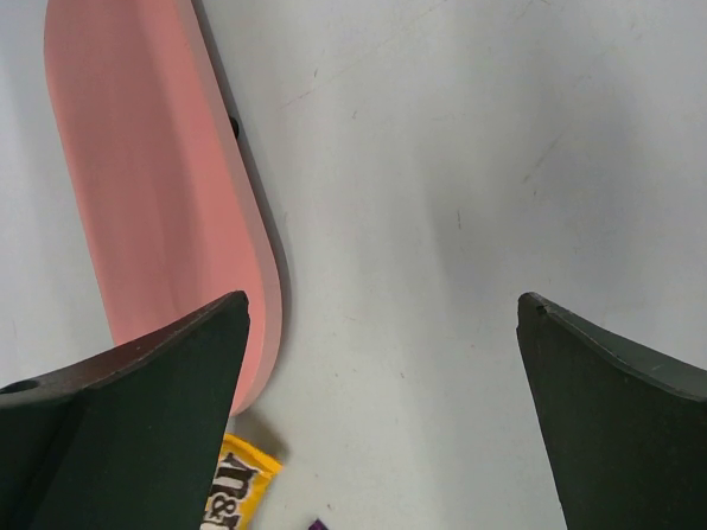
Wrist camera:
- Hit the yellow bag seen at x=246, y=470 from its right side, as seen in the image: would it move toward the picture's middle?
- no
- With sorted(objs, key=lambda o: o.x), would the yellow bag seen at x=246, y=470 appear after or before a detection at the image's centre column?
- before
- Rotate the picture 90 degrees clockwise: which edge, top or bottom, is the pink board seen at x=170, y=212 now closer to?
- top
